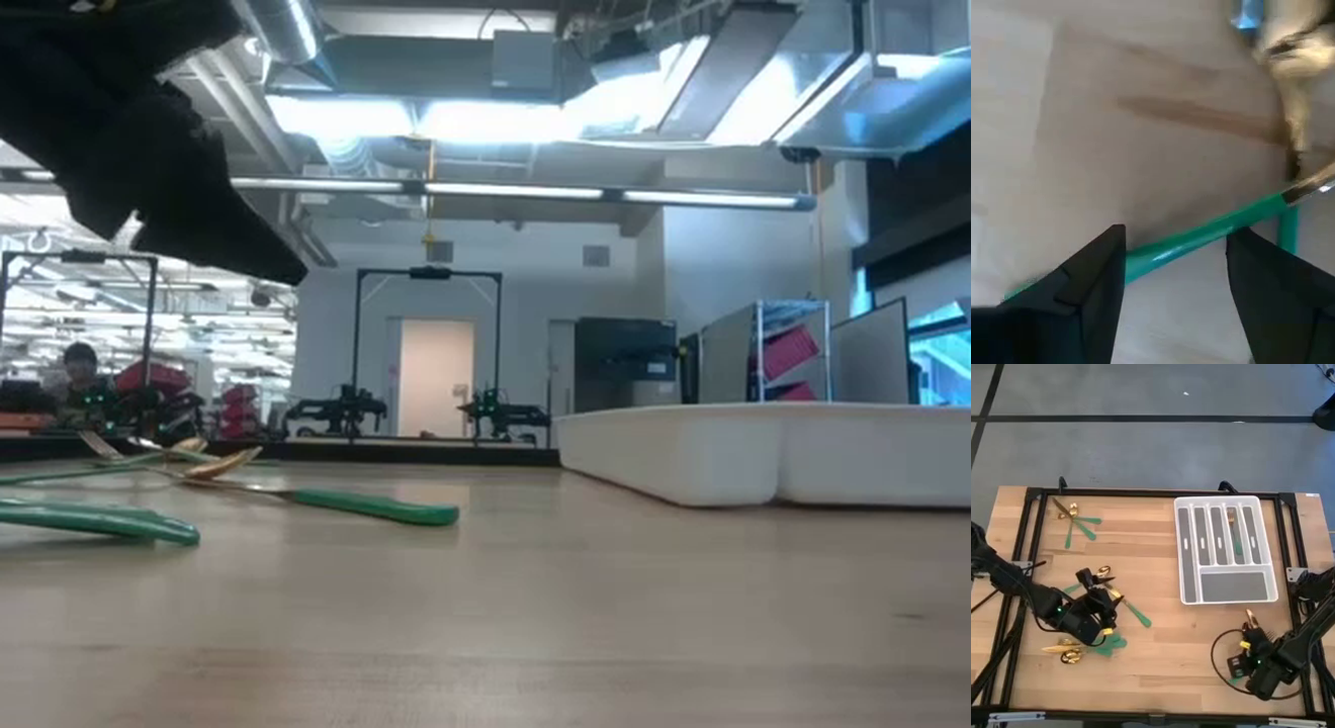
gripper translation to the thin green handle at (1211, 228) (cm) = 0.9 right, 0.8 up, 0.7 back
